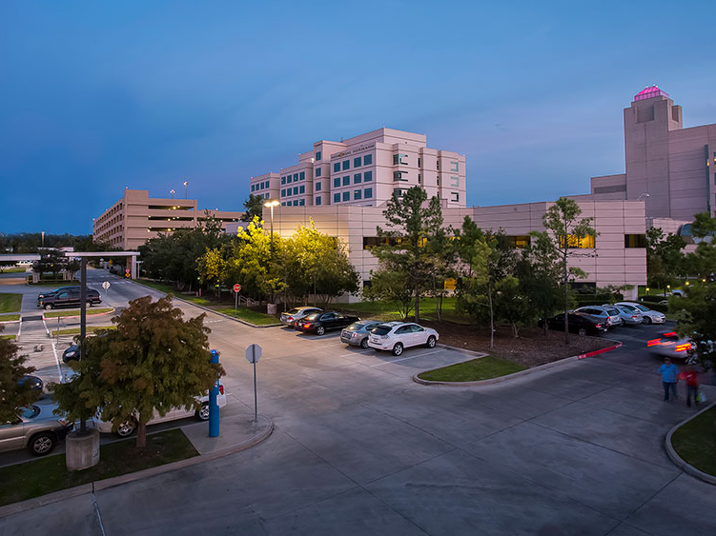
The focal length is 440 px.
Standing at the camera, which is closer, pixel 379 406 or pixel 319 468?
pixel 319 468

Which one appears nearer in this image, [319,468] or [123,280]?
[319,468]

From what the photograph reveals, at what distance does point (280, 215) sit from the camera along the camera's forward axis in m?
42.1

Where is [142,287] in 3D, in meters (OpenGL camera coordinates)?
(-29.43, -2.61, -61.21)

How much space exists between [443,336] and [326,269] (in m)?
11.8

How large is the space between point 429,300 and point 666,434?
109ft

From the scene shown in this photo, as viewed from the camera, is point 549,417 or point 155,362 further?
point 549,417

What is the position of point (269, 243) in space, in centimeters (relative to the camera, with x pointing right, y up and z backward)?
(-688, 193, -3463)

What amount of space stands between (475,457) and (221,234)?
53175mm

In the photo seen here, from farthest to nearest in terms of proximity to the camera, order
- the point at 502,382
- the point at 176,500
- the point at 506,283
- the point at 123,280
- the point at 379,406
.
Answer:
the point at 123,280
the point at 506,283
the point at 502,382
the point at 379,406
the point at 176,500

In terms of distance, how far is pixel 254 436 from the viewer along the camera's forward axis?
37.3ft

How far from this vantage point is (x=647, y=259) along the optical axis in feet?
156

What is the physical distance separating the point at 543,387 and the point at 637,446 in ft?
17.0

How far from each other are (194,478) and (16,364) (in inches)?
172

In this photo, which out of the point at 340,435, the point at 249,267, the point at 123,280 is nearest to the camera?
the point at 340,435

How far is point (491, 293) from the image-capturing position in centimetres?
2356

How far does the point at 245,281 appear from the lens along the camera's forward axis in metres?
35.0

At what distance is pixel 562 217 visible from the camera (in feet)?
81.4

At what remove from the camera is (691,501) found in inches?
327

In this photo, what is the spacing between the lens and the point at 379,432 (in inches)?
459

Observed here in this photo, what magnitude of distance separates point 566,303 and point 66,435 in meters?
22.3

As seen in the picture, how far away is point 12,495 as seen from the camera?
860 centimetres

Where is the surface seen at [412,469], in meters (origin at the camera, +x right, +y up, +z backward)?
(1.18, -4.37, -9.57)
